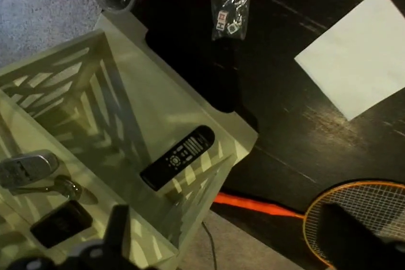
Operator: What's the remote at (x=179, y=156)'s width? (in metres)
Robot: 0.054 metres
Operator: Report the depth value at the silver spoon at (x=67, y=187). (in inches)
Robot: 20.9 inches
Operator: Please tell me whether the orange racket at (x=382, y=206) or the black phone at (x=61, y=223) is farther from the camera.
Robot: the orange racket
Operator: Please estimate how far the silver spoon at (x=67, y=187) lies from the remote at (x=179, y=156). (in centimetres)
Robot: 32.2 centimetres
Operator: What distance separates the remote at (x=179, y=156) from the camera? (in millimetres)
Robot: 787 millimetres
